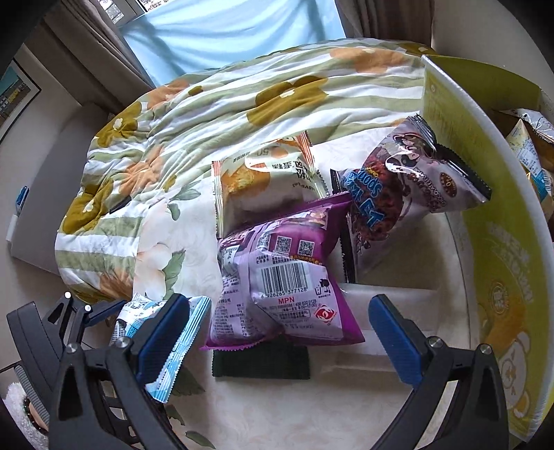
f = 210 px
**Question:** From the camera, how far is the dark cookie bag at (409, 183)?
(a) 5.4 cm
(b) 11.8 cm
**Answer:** b

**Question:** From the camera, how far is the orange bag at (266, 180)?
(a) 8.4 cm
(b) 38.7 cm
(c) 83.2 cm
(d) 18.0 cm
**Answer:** d

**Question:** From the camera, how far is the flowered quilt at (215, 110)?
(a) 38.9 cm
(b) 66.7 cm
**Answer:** b

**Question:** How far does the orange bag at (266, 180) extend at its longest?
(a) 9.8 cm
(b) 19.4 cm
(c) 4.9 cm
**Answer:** a

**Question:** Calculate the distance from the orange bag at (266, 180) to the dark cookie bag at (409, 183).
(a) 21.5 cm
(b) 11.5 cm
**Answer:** b

